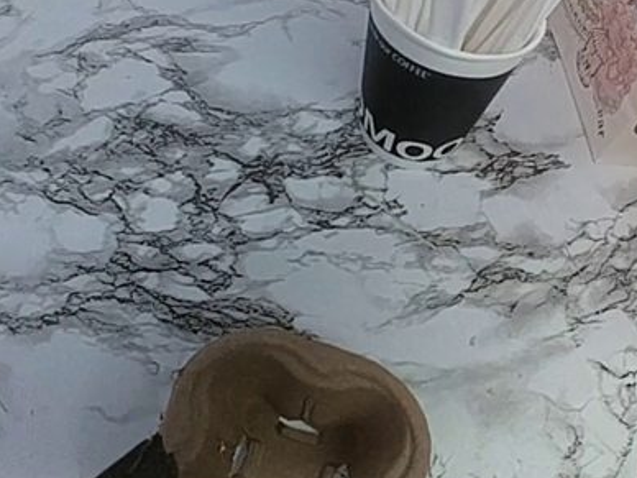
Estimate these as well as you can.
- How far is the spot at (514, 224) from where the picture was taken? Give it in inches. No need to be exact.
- 12 inches
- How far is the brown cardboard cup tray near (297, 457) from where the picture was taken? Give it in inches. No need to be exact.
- 10 inches
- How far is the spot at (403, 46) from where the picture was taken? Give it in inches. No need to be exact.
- 9 inches
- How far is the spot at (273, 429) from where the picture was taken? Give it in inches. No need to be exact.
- 10 inches
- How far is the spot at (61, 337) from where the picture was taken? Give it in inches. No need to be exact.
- 10 inches
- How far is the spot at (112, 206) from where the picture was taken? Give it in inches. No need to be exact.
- 12 inches
